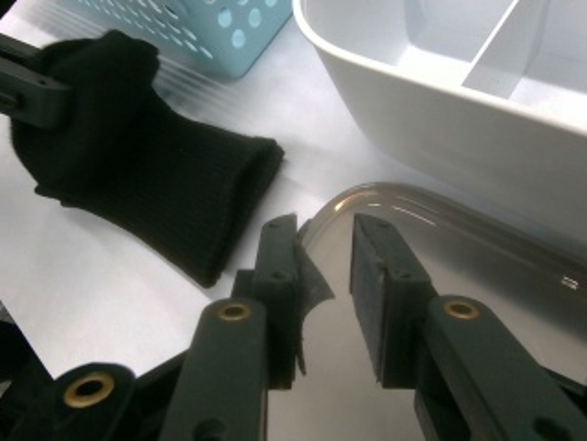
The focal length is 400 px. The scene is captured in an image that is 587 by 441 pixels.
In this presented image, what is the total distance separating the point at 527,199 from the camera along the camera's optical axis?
0.423 feet

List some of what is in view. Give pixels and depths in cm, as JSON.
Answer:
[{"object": "sock", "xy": [149, 173], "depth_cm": 22.2}]

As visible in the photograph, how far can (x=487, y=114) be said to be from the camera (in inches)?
3.83

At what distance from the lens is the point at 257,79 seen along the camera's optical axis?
9.12 inches

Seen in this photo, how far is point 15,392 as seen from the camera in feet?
1.066

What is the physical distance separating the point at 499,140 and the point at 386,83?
0.034 metres

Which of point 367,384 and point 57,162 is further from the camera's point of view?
point 57,162

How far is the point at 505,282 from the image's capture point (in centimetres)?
14.5

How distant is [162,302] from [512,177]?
6.53 inches

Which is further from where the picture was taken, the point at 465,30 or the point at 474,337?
the point at 465,30

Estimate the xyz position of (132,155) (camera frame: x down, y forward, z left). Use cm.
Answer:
(-3.8, 23.0, 9.3)

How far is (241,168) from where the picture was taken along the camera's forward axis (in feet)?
0.647

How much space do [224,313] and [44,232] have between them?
243mm

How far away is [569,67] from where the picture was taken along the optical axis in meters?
0.163

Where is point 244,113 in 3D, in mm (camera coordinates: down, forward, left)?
(-61, 226, 28)

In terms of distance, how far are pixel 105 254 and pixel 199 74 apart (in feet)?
0.410

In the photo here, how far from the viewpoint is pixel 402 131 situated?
0.140 meters

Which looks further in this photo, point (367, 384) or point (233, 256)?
point (233, 256)
